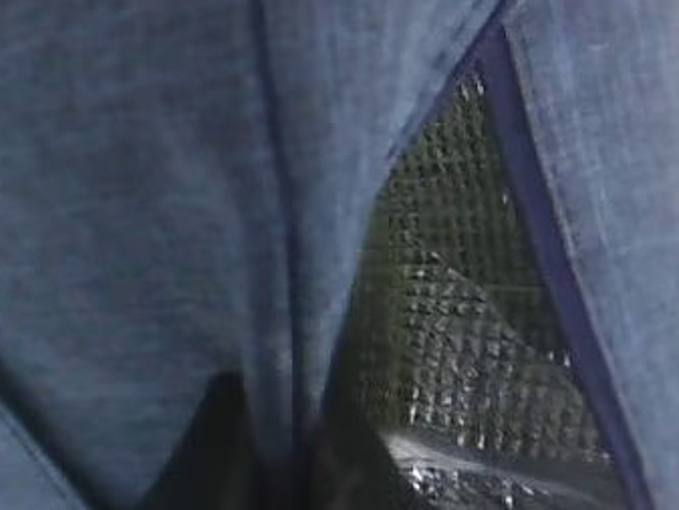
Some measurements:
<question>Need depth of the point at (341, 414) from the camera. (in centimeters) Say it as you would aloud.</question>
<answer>eleven centimetres</answer>
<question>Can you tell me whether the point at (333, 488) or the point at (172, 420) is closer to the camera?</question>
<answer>the point at (333, 488)</answer>
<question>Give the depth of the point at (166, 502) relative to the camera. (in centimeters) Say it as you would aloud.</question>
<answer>nine centimetres</answer>
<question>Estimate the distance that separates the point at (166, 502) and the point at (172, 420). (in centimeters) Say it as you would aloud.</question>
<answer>three centimetres</answer>
